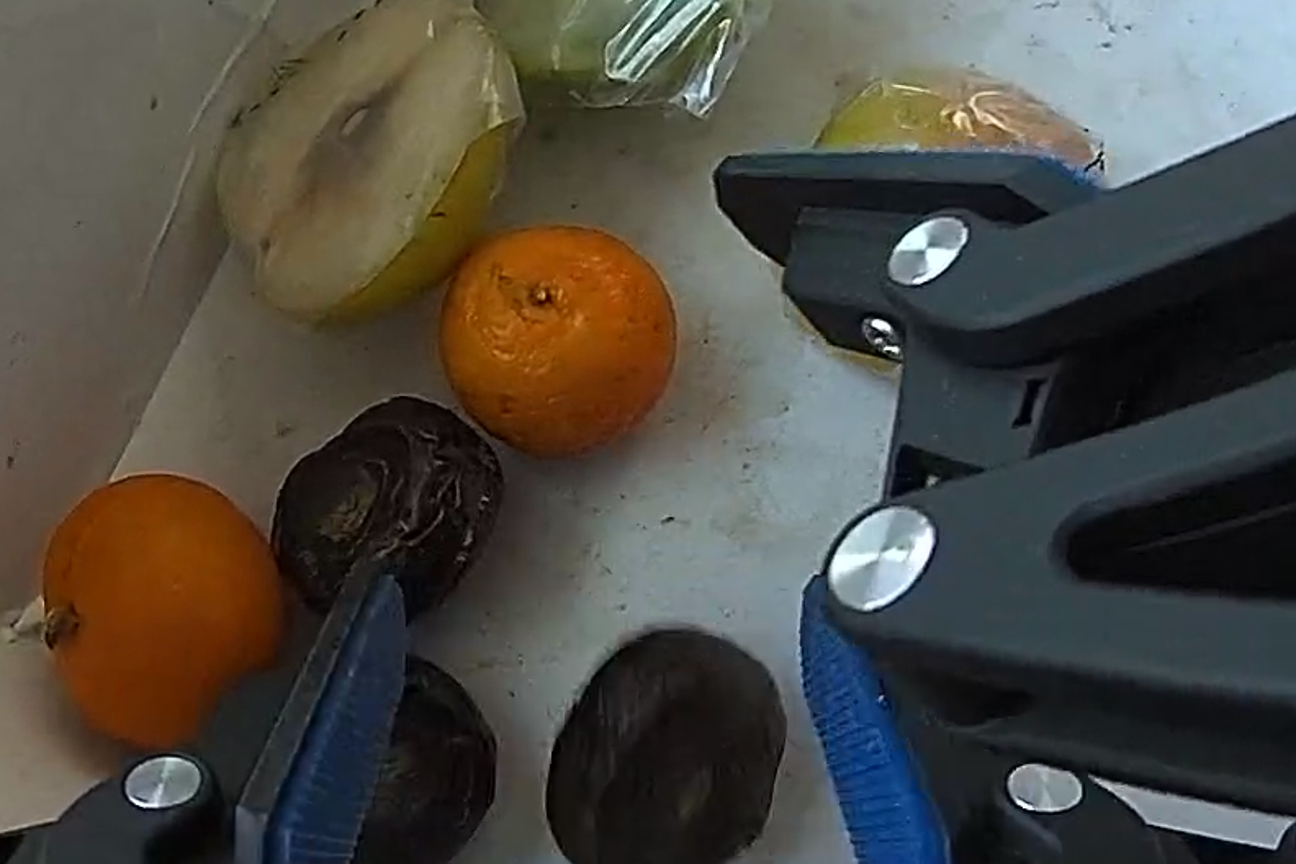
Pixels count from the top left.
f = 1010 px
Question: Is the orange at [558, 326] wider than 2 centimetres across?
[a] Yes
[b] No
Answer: a

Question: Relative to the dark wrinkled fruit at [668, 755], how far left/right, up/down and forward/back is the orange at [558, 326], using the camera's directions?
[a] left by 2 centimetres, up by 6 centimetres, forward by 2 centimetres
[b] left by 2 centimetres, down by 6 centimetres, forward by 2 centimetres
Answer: a

